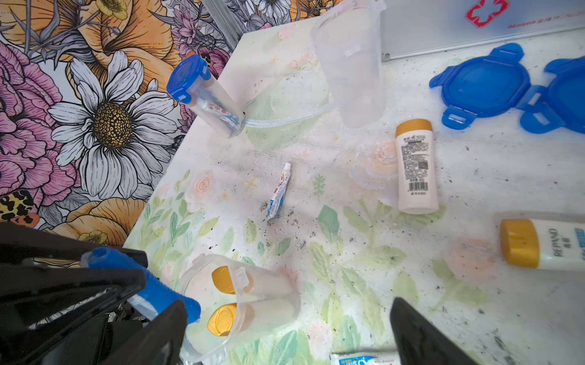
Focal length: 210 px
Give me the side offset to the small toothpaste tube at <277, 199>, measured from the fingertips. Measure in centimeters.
Probably 1.8 centimeters to the left.
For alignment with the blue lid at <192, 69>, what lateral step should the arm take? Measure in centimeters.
Probably 17.0 centimeters to the left.
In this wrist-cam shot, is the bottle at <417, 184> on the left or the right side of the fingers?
Right.
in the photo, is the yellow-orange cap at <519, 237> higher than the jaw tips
Yes.
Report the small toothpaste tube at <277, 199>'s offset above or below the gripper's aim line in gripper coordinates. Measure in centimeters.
The gripper should go 7.7 centimeters down.
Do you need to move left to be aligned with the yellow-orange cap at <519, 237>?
No.
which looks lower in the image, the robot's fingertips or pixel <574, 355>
Pixel <574, 355> is lower in the image.
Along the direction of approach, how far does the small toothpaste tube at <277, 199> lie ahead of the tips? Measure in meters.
Something like 0.235 meters.
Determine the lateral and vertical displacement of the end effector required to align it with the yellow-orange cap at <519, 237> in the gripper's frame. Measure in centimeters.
You'd move 21.5 centimeters to the right and 3.4 centimeters down.
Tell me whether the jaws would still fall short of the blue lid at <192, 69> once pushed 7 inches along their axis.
Yes.
